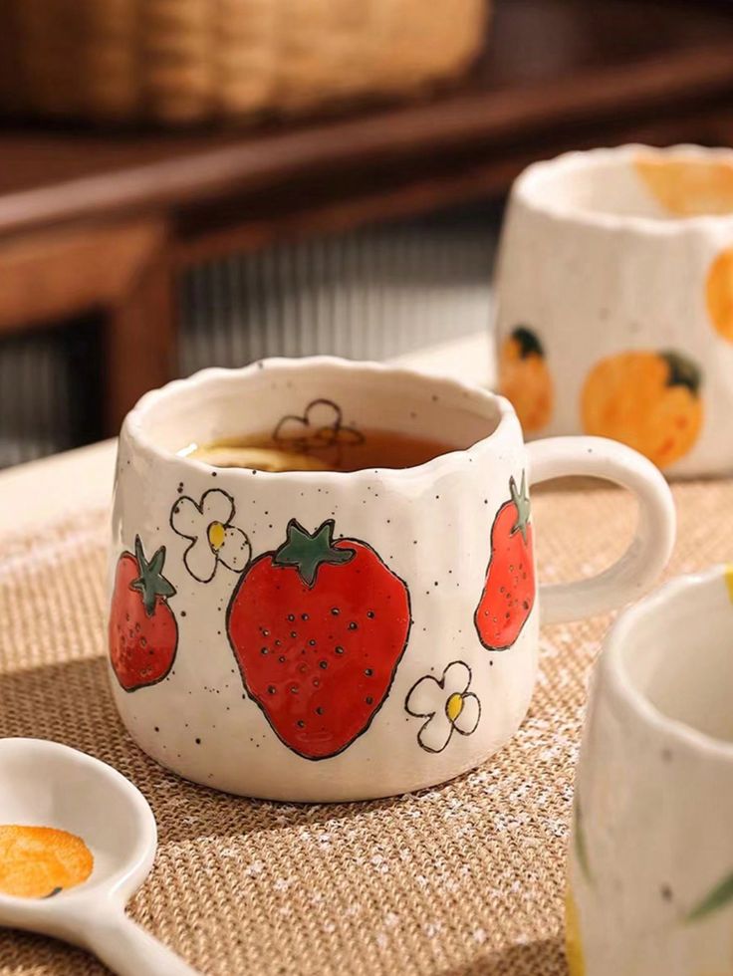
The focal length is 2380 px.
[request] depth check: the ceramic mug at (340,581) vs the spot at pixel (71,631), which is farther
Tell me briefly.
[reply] Looks like the spot at pixel (71,631).
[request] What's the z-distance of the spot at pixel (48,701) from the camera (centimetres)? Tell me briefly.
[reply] 56.6cm or so.
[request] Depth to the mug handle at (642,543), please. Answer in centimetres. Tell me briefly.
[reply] I'd say 55.1cm.
